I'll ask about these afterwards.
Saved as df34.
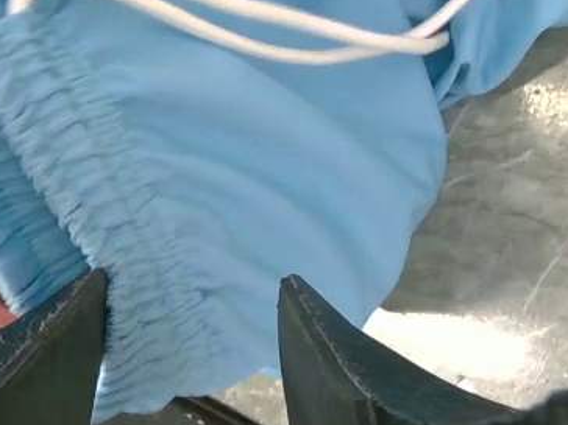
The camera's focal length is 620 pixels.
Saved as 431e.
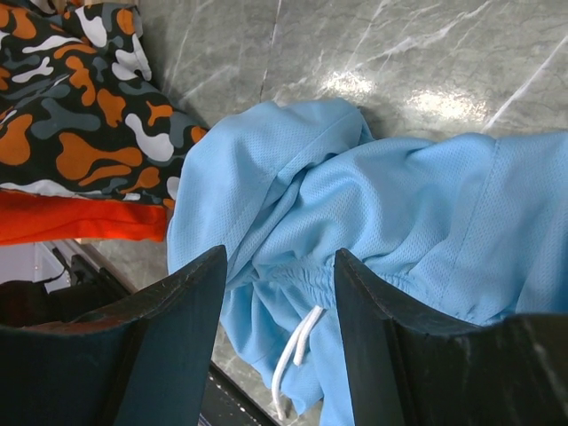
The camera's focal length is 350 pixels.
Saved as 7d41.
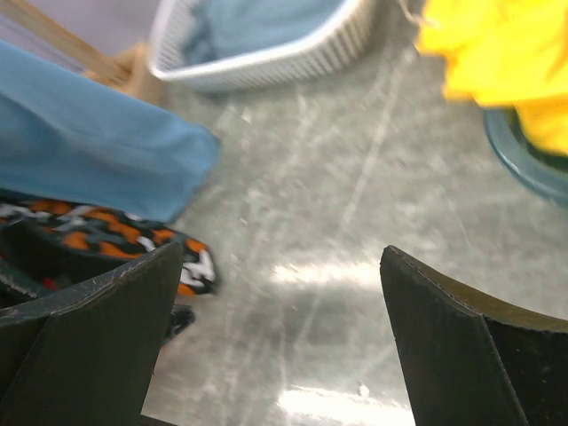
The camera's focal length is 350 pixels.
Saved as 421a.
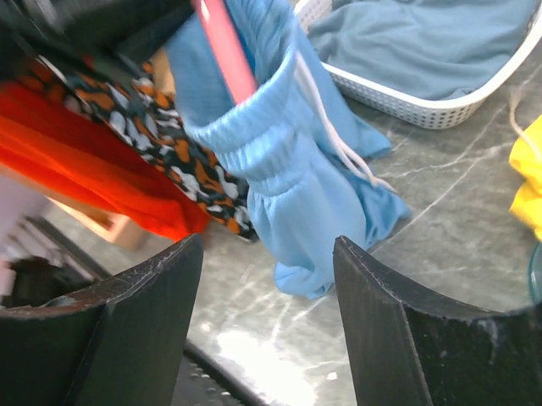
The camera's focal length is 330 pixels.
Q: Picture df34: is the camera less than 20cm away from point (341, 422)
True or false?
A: true
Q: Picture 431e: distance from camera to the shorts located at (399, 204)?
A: 19.9cm
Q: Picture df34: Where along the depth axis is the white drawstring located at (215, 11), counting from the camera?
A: 18.4cm
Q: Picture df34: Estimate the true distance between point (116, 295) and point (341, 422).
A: 8.2cm
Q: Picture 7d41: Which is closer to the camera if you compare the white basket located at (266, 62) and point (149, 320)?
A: point (149, 320)
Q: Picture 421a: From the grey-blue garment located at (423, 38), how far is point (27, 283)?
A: 68.0cm
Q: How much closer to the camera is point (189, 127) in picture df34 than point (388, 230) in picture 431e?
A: 2.7cm
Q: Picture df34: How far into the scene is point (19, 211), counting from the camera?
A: 13.8cm
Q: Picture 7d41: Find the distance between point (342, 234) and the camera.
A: 38.3cm
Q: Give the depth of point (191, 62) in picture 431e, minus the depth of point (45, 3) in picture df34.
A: 21.8cm
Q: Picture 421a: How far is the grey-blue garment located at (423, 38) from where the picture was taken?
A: 50.9cm
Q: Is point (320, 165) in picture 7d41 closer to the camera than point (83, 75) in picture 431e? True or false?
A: false
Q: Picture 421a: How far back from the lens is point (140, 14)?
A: 13.6cm
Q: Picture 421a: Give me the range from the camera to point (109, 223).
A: 58.4cm
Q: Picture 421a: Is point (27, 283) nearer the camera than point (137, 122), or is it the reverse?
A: point (137, 122)
